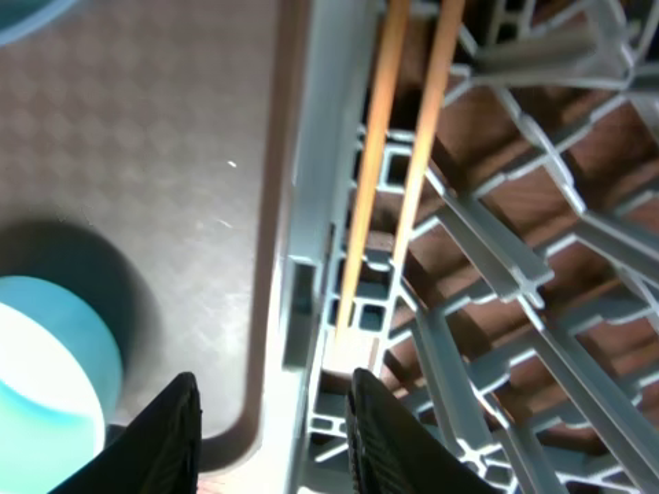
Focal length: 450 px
In the plane perpendicular to the gripper's axis, the tool must move to align with the wooden chopstick at <426, 139> by 6 cm to the right and 4 cm up.
Ignoring sideways offset, the wooden chopstick at <426, 139> is ahead of the fingertips along the approach axis by 10 cm.
